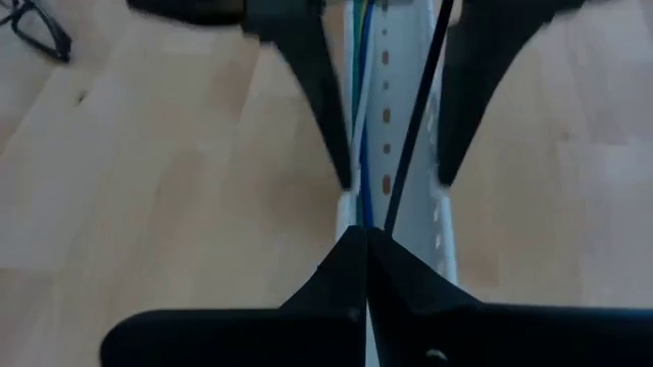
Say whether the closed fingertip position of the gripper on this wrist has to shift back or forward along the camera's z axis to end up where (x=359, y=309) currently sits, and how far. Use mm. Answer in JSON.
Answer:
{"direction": "back", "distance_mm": 51}

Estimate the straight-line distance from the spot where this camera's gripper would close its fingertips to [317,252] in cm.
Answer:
9.2

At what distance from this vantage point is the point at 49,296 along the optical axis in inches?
7.71

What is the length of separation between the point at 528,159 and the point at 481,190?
0.039 metres

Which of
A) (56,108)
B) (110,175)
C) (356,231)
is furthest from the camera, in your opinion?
(56,108)

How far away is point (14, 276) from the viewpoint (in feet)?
0.665

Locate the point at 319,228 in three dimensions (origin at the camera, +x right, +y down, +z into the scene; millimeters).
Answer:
(-6, 27, 203)

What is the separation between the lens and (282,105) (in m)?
0.245

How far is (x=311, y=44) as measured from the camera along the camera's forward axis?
12.2 centimetres

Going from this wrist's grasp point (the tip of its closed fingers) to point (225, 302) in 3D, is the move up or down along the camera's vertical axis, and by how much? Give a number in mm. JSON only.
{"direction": "down", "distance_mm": 48}

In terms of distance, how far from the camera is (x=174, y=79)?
0.867ft

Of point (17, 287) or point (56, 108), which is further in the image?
point (56, 108)

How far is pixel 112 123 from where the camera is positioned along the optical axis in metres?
0.249

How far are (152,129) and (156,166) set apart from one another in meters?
0.033

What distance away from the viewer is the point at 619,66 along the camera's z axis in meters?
0.242

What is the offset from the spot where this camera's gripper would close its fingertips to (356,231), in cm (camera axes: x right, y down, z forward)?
(-0.2, -0.4, -0.9)

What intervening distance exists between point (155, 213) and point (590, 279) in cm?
26.3

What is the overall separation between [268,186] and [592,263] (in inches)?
7.74

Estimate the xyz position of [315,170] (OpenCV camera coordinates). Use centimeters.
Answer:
(-0.9, -0.9, 22.0)

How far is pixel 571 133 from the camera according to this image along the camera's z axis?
0.725 feet

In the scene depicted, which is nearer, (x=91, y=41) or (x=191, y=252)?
(x=191, y=252)

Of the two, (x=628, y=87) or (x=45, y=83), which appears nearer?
(x=628, y=87)

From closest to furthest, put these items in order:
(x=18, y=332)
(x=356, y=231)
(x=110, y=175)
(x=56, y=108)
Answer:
1. (x=356, y=231)
2. (x=18, y=332)
3. (x=110, y=175)
4. (x=56, y=108)

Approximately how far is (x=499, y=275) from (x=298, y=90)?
0.182 meters

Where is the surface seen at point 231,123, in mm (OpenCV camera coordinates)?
(-71, -44, 241)

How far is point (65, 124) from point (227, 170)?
14.0 centimetres

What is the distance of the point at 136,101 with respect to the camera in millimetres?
257
